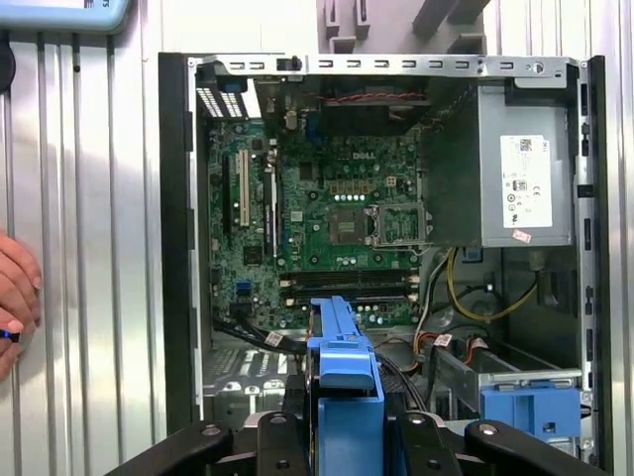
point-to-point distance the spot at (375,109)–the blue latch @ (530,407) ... 28 centimeters
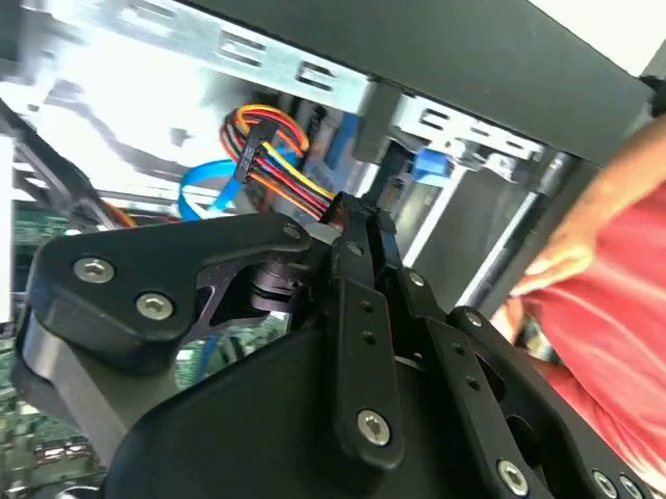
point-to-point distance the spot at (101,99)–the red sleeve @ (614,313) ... 70 centimeters
